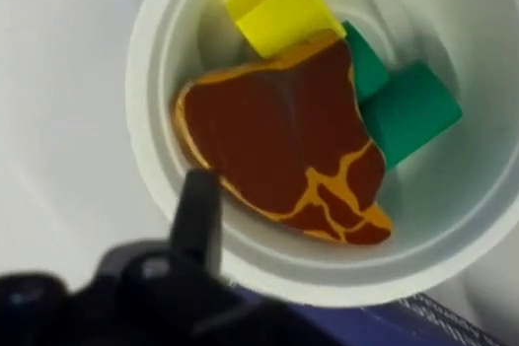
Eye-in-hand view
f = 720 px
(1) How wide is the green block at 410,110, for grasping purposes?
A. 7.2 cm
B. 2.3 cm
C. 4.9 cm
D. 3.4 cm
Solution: D. 3.4 cm
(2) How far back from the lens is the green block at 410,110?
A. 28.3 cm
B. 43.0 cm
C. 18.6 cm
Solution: A. 28.3 cm
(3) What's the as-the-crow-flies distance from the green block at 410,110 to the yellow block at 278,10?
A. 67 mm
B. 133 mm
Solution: A. 67 mm
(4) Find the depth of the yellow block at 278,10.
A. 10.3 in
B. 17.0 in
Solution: A. 10.3 in
